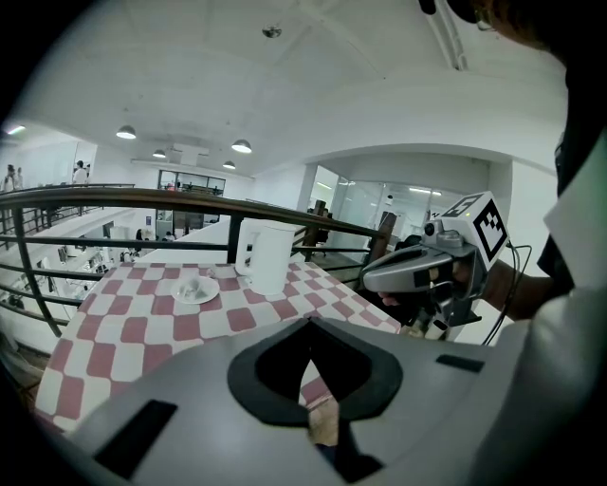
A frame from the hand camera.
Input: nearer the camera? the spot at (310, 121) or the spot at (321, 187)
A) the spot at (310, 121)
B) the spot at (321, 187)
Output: A
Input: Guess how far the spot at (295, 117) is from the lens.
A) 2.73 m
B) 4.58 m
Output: A
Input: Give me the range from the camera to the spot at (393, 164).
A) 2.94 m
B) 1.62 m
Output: A
